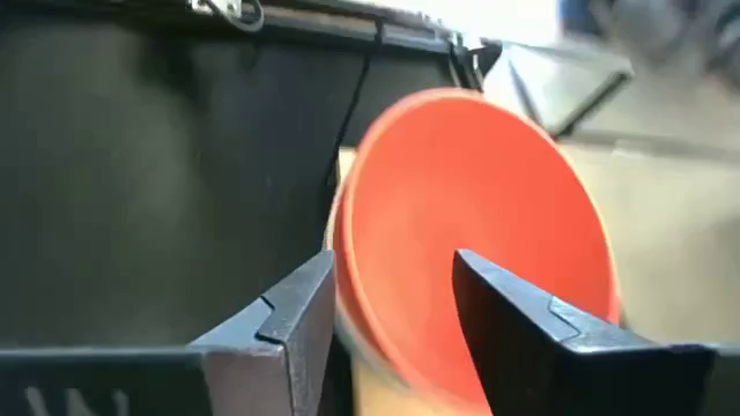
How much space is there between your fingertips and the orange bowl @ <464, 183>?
13.5 cm in a straight line.
